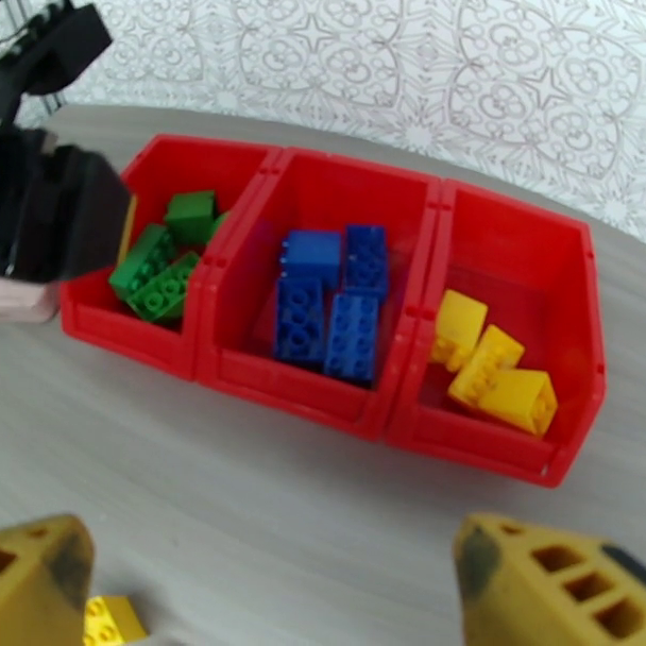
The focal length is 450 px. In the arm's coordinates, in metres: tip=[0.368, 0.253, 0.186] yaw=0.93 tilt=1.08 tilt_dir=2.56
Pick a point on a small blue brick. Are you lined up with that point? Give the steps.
Small blue brick: at (354, 328)
Going straight down, the gripper lands at: (316, 574)
Offset right in the picture ~ 0.032 m
Offset up in the picture ~ 0.155 m
Picture right, in the arm's axes = (cos(yaw), sin(yaw)) = (cos(0.93), sin(0.93)) = (0.598, 0.802)
Picture up, in the arm's axes = (-sin(yaw), cos(yaw)) = (-0.802, 0.598)
Move = offset right * picture right + offset up * picture up = 0.032 * (0.598, 0.802) + 0.155 * (-0.802, 0.598) = (-0.105, 0.118) m
Target = tip + move = (0.368, 0.253) + (-0.105, 0.118) = (0.263, 0.371) m
Distance to move = sqrt((-0.105)**2 + 0.118**2) = 0.158 m
Lined up (within 0.02 m)? 0.158 >= 0.02, so no
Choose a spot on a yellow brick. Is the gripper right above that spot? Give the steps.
Yellow brick: at (460, 321)
Going straight down, the gripper lands at: (316, 574)
Offset right in the picture ~ 0.102 m
Offset up in the picture ~ 0.147 m
Picture right, in the arm's axes = (cos(yaw), sin(yaw)) = (cos(0.93), sin(0.93)) = (0.598, 0.802)
Picture up, in the arm's axes = (-sin(yaw), cos(yaw)) = (-0.802, 0.598)
Move = offset right * picture right + offset up * picture up = 0.102 * (0.598, 0.802) + 0.147 * (-0.802, 0.598) = (-0.057, 0.170) m
Target = tip + move = (0.368, 0.253) + (-0.057, 0.170) = (0.311, 0.423) m
Distance to move = sqrt((-0.057)**2 + 0.170**2) = 0.179 m
Lined up (within 0.02 m)? 0.179 >= 0.02, so no
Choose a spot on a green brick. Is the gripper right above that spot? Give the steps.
Green brick: at (153, 252)
Going straight down, the gripper lands at: (316, 574)
Offset right in the picture ~ -0.116 m
Offset up in the picture ~ 0.229 m
Picture right, in the arm's axes = (cos(yaw), sin(yaw)) = (cos(0.93), sin(0.93)) = (0.598, 0.802)
Picture up, in the arm's axes = (-sin(yaw), cos(yaw)) = (-0.802, 0.598)
Move = offset right * picture right + offset up * picture up = -0.116 * (0.598, 0.802) + 0.229 * (-0.802, 0.598) = (-0.253, 0.044) m
Target = tip + move = (0.368, 0.253) + (-0.253, 0.044) = (0.115, 0.297) m
Distance to move = sqrt((-0.253)**2 + 0.044**2) = 0.257 m
Lined up (within 0.02 m)? 0.257 >= 0.02, so no
